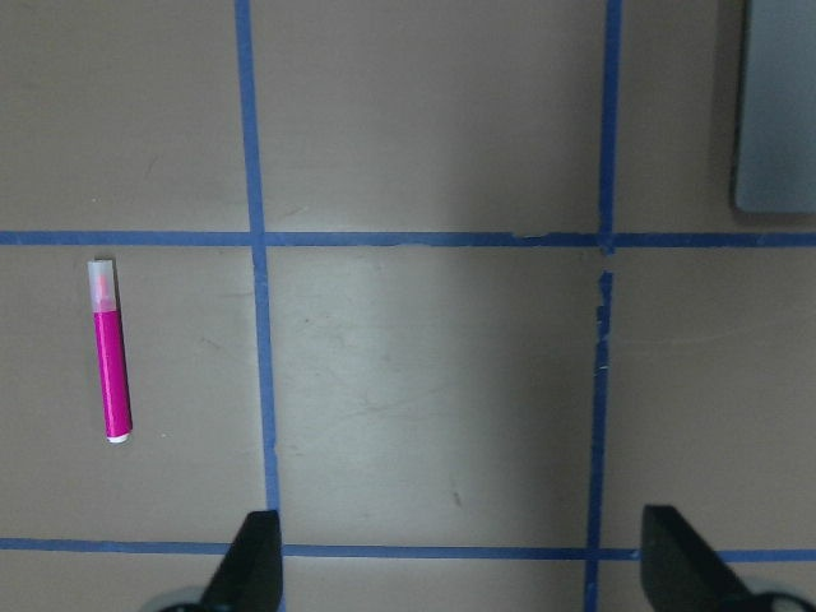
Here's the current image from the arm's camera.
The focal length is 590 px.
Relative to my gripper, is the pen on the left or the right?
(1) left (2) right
1
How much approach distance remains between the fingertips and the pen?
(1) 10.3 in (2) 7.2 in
1
